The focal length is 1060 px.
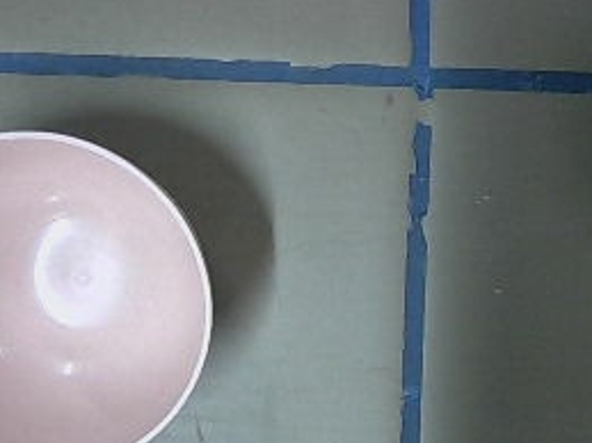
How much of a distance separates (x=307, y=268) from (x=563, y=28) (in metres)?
0.167

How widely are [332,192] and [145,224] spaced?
0.293 ft

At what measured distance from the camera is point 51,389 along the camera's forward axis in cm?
51.9

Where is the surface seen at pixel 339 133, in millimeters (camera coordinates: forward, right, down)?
(504, 21, -42)

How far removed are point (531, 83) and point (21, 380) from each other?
280mm

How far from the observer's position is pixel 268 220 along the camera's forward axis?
1.684 ft

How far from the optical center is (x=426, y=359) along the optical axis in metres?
0.514

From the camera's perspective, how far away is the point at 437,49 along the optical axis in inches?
19.43

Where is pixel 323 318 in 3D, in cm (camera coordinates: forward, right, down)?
(51.7, 1.4, 4.7)

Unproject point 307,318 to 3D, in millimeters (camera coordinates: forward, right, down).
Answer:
(518, 6, 47)

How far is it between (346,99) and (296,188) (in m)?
0.049

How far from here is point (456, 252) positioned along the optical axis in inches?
19.91

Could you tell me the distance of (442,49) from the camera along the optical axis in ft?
1.619

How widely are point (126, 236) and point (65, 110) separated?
0.218ft

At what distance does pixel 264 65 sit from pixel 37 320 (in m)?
0.165

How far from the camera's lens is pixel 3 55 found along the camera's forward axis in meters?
0.516

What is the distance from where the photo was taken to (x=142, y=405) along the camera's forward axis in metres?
0.498

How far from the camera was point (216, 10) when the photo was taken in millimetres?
502
